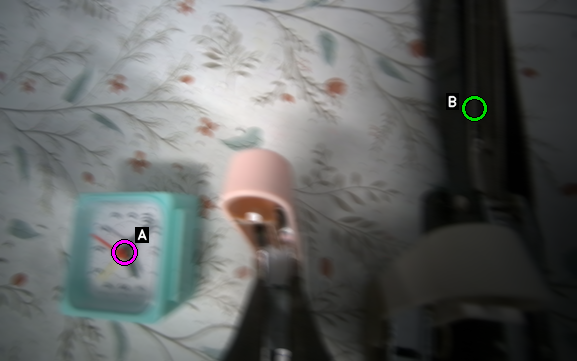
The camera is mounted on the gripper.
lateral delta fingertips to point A Left: 7.9 cm.
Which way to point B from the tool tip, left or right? Right.
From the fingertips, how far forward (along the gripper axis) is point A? 1.7 cm.
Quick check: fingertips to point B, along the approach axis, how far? 3.2 cm.
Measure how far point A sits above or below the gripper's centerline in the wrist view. Up: 0.5 cm.
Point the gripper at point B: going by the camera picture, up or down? Up.
